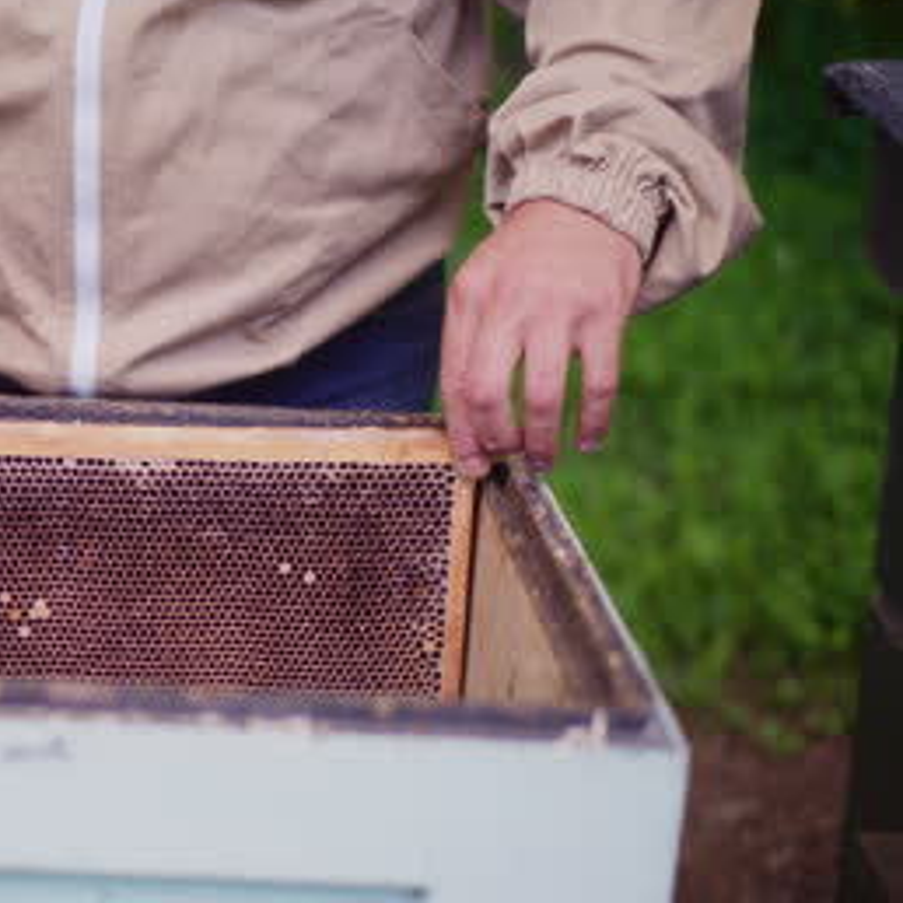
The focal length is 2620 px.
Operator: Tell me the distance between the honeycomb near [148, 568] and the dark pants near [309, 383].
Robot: Roughly 0.19m
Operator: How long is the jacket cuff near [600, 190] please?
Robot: Roughly 0.08m
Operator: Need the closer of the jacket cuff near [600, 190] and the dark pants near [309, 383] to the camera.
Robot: The jacket cuff
